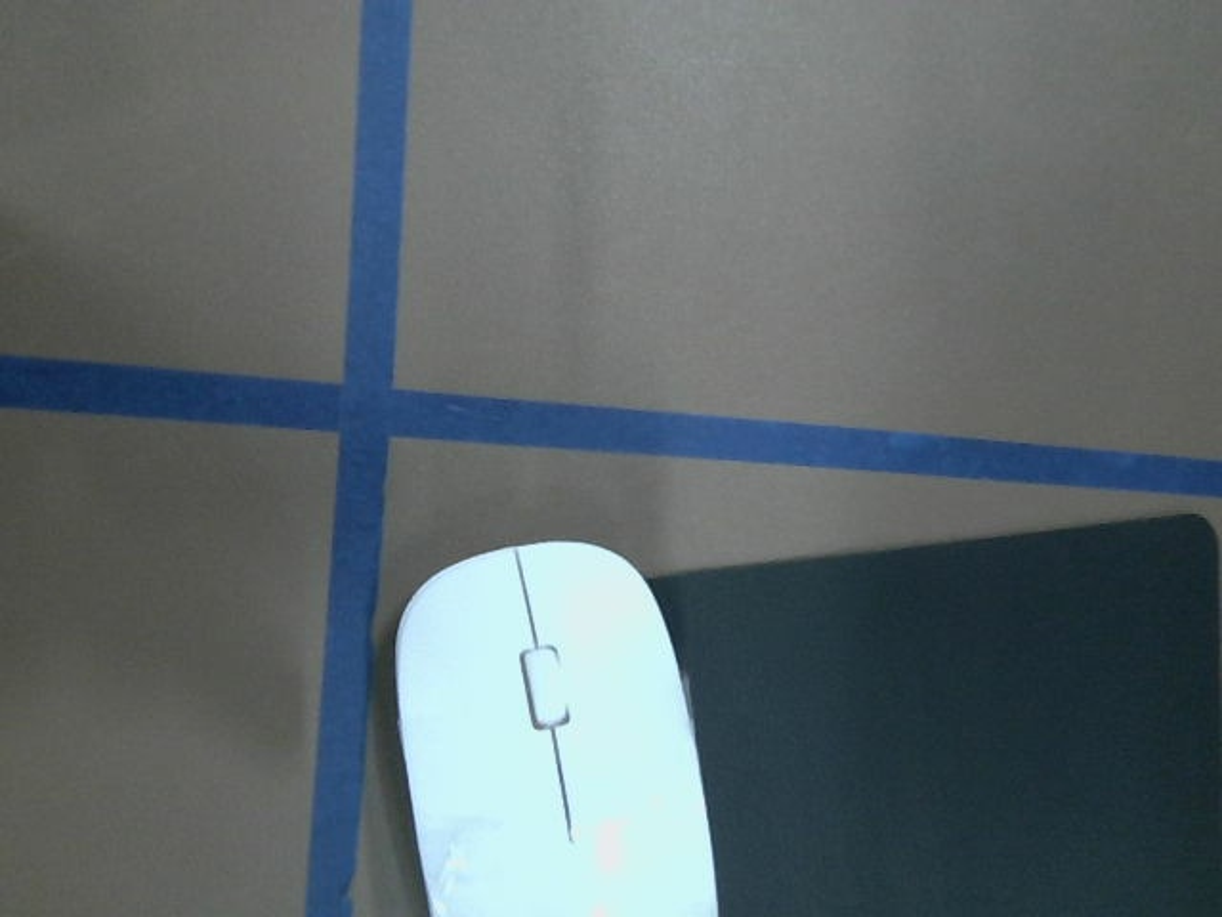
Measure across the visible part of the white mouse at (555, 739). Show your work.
Actual size ≈ 5.6 cm
Edge pixels: (407, 762), (688, 720)
Apparent size = √((688 − 407)² + (762 − 720)²) = 284 px
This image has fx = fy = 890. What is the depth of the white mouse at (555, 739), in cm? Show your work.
Depth = focal length × actual size / apparent size = 890 × 5.6 / 284 = 17.5 cm
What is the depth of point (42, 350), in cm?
17.0
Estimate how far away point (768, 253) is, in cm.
20.5
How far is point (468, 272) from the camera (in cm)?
18.9
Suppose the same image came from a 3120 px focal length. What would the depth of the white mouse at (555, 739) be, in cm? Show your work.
Depth = focal length × actual size / apparent size = 3120 × 5.6 / 284 = 61.5 cm
